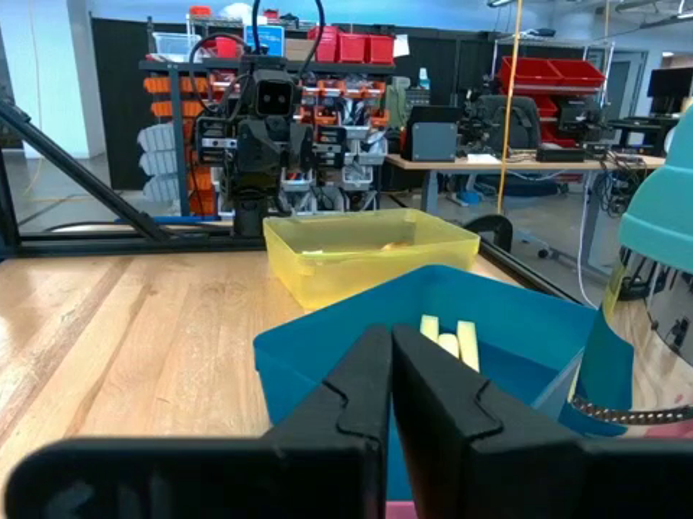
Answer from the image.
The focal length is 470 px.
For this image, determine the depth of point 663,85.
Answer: 4.45 meters
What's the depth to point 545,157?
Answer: 2.55 meters
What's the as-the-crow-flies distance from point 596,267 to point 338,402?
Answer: 3.44 meters
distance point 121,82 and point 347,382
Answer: 4.27 meters
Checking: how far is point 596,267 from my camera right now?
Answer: 3.08 meters
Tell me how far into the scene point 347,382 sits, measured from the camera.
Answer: 0.07 meters
